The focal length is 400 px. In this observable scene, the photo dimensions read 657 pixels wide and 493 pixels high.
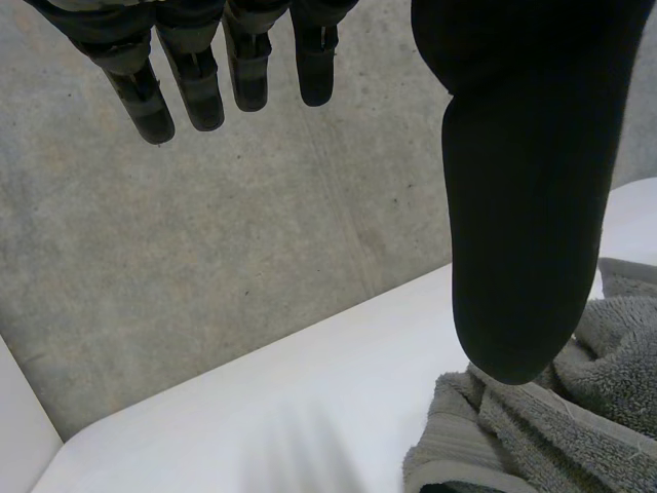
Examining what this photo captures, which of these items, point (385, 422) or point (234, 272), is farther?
point (234, 272)

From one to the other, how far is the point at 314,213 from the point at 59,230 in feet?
1.32

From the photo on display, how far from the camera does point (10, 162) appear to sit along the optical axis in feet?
1.93

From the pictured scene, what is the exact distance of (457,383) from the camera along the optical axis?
0.34 meters

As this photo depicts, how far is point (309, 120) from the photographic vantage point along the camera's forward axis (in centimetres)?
68.4

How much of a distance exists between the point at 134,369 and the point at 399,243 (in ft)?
1.67

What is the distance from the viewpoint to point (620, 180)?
860mm

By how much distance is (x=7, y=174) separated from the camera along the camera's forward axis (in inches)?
23.22

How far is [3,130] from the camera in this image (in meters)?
0.58

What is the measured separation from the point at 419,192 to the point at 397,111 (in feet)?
0.50

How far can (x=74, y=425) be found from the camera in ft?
2.13

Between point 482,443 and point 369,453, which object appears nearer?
point 482,443

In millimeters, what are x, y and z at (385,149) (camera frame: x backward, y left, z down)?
(-723, -100, -181)

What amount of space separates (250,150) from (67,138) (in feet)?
0.90

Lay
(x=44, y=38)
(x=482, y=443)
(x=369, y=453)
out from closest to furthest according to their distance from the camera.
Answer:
(x=482, y=443) → (x=369, y=453) → (x=44, y=38)

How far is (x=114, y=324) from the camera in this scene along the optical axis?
2.132 ft

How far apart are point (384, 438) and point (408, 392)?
0.226 feet

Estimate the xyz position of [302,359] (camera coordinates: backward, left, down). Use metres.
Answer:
(-0.606, 0.041, 0.165)

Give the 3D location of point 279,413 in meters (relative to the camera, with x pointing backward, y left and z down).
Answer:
(-0.491, 0.061, 0.200)

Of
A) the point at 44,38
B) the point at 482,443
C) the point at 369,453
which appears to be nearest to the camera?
the point at 482,443

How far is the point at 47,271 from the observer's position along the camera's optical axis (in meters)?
0.62

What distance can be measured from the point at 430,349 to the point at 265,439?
0.741 feet
